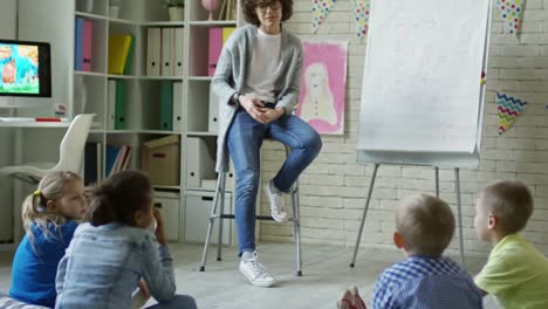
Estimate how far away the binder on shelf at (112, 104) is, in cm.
538.7
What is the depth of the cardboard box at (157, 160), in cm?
556.2
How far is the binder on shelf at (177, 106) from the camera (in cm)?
550.4
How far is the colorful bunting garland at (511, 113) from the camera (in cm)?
500.4
